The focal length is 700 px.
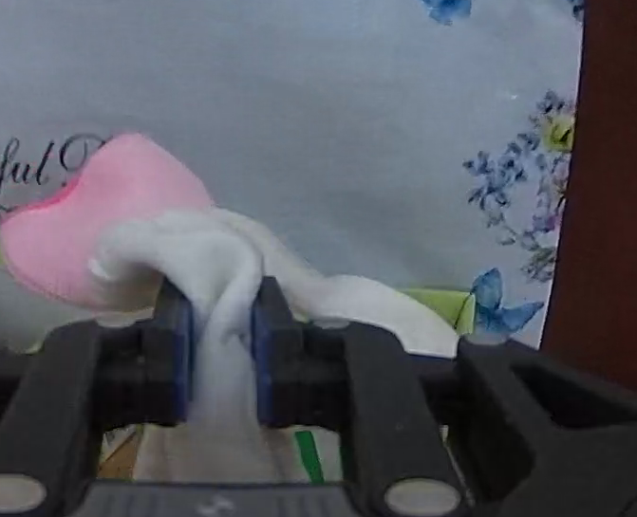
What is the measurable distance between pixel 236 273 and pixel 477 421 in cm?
6.3

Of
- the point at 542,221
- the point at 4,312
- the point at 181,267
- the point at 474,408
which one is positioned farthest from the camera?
the point at 4,312

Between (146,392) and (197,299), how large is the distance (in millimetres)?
39

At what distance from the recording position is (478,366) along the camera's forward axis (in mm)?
91

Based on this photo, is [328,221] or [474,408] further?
[328,221]

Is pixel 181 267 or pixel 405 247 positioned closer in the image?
pixel 181 267

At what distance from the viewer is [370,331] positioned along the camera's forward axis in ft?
0.331

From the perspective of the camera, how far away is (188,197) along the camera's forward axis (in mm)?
152

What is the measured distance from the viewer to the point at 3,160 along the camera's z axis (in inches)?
11.55

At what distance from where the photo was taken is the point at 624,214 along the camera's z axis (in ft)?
0.847

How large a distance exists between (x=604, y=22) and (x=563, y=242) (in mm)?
87

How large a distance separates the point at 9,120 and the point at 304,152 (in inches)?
5.15

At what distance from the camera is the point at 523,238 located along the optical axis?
0.269m

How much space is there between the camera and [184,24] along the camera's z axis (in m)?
0.248

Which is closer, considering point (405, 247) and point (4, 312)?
point (405, 247)

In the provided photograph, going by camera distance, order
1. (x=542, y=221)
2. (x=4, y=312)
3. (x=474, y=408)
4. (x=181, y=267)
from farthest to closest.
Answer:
(x=4, y=312), (x=542, y=221), (x=181, y=267), (x=474, y=408)

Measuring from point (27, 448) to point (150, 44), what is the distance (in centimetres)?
21.7

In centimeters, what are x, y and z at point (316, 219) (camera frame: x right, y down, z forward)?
(-0.1, -1.5, 28.0)

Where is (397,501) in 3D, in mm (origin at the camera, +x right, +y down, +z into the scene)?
(8, 23, 62)

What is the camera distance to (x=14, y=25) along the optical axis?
0.849 feet

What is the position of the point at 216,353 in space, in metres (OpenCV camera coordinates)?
(-0.018, 0.017, 0.126)

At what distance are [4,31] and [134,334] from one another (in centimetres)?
21.8

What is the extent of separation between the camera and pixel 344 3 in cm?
23.4
